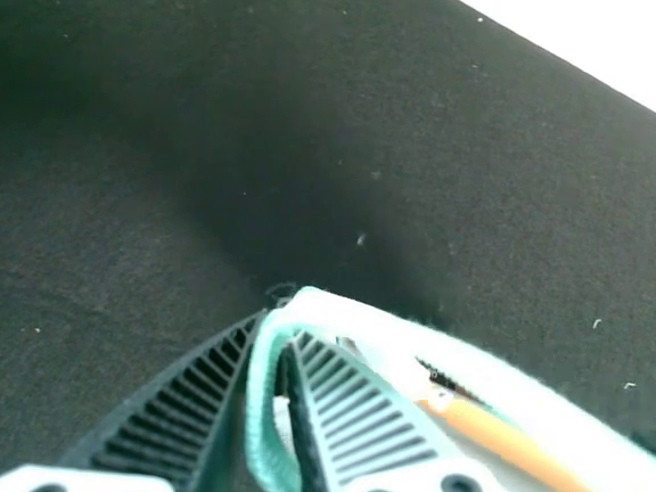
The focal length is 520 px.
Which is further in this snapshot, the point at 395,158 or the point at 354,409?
the point at 395,158

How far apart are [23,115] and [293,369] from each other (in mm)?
168

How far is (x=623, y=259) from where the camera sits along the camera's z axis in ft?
0.86

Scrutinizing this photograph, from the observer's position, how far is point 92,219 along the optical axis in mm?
213

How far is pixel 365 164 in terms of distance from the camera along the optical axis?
23.4 cm

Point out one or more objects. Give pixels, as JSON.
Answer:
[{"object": "orange pencil", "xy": [514, 441]}]

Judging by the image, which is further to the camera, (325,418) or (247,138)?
(247,138)

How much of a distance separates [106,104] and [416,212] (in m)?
0.14

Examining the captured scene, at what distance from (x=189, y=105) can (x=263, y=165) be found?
0.131 feet

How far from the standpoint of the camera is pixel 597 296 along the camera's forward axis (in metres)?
0.26

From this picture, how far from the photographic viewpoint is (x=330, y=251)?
23.4 cm

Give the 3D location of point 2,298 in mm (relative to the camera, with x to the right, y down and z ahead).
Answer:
(-133, 22, 208)

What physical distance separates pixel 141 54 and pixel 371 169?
10.9 centimetres

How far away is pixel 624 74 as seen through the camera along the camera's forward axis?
0.830 feet

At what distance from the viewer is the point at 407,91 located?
23.4cm

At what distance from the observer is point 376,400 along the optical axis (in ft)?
0.33

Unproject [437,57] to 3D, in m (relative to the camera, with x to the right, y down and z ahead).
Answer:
(0.049, -0.085, 0.236)
